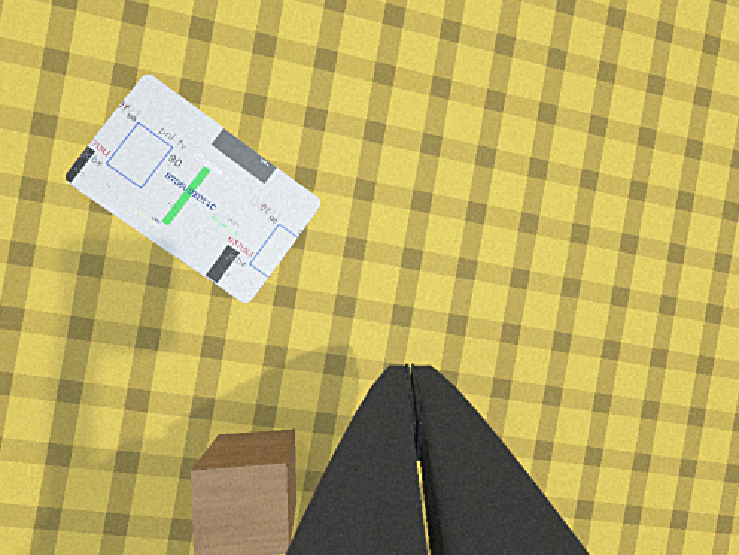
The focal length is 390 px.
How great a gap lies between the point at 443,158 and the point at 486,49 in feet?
0.174

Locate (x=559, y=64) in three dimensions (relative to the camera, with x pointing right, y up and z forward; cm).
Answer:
(8.7, 9.7, 17.7)

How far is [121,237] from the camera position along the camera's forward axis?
15.8 centimetres

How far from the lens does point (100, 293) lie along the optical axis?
0.515 ft

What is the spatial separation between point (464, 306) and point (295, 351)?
7.6cm

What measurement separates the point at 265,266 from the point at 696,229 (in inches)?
8.02

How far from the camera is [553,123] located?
177mm

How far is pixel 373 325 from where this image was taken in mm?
167

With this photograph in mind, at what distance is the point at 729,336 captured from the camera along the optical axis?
0.184 metres

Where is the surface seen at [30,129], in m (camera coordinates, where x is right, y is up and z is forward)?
(-0.131, 0.057, 0.156)

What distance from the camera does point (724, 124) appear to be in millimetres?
185

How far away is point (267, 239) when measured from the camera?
0.163 metres

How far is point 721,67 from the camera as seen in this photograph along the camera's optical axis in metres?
0.185

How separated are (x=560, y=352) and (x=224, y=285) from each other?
0.153 meters
